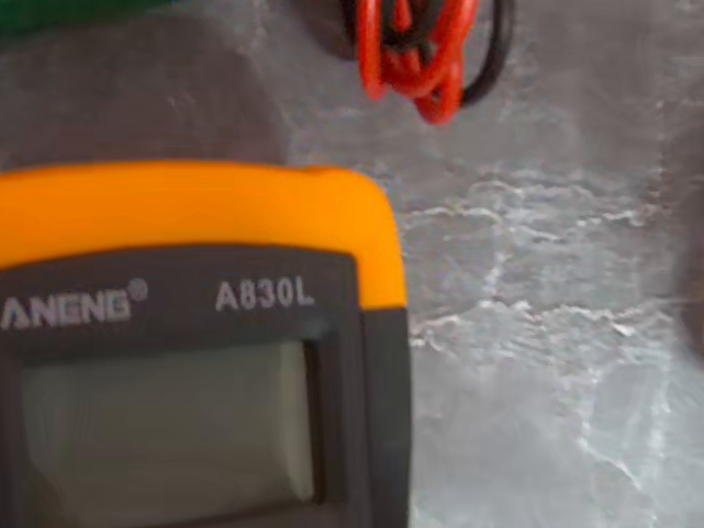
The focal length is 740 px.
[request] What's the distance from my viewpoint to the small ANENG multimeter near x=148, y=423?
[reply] The small ANENG multimeter near x=148, y=423 sits about 90 millimeters away.
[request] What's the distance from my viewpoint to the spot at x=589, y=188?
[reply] The spot at x=589, y=188 sits about 154 millimeters away.
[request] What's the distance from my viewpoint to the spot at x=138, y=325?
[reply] The spot at x=138, y=325 sits about 89 millimeters away.
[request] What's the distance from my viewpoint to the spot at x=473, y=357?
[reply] The spot at x=473, y=357 sits about 146 millimeters away.
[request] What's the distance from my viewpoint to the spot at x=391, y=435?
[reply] The spot at x=391, y=435 sits about 106 millimeters away.
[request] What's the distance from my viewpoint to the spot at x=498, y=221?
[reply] The spot at x=498, y=221 sits about 147 millimeters away.
